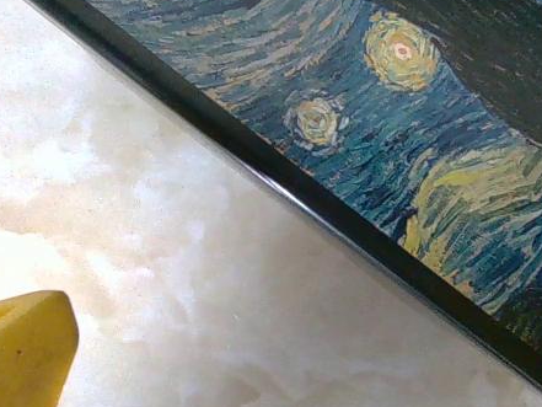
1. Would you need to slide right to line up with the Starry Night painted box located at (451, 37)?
yes
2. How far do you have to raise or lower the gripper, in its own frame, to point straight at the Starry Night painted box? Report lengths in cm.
Go 4.9 cm up.
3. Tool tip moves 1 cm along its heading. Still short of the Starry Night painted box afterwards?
yes
